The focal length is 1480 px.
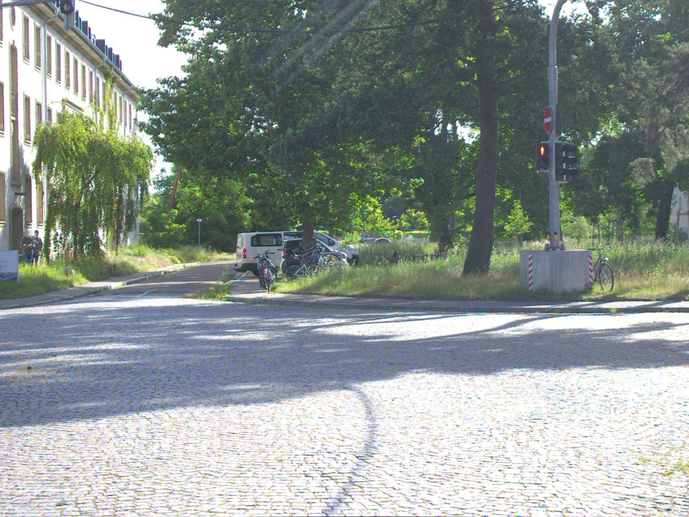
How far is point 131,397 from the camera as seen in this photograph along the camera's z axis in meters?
14.1

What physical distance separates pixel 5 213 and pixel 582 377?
42.5 metres

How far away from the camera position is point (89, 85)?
257 ft

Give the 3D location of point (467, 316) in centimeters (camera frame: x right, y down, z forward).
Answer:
(225, 104, 2696)

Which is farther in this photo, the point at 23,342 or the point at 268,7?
the point at 268,7

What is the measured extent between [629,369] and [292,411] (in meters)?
5.49

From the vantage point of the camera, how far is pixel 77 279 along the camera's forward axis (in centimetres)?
4886

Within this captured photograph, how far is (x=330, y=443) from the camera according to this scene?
35.3 feet

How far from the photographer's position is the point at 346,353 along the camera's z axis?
19.1 m

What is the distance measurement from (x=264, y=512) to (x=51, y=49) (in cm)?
6105

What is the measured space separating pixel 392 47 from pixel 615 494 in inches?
1201

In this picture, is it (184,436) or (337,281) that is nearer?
(184,436)

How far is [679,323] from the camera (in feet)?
80.4

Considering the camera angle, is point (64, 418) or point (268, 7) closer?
point (64, 418)

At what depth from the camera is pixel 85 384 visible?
15.4 meters

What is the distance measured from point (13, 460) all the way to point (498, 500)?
360 cm

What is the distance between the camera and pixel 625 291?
106 ft

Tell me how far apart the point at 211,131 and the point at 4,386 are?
123 feet

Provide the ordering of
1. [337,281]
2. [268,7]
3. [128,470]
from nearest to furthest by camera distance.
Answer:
[128,470] < [337,281] < [268,7]

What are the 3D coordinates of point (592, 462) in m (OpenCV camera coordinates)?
(1.70, 1.39, 10.13)

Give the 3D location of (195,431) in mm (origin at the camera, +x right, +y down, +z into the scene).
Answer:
(-1163, 1341, 11546)

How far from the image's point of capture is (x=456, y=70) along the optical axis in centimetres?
3850

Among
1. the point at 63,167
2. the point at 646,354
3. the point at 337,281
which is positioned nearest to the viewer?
the point at 646,354
